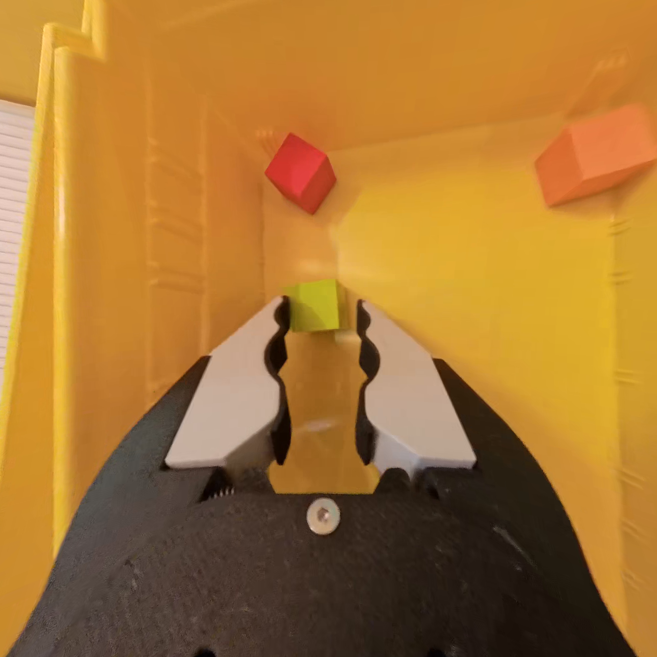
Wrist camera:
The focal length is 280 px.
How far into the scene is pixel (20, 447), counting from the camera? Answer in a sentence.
The depth is 89 mm.
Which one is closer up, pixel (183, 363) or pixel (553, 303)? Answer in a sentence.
That's pixel (183, 363).
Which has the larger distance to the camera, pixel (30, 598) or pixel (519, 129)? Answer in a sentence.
It would be pixel (519, 129).
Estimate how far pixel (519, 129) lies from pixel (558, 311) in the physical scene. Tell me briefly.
Best guess: 96 mm.
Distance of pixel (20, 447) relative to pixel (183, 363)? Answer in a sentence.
I'd say 53 mm.
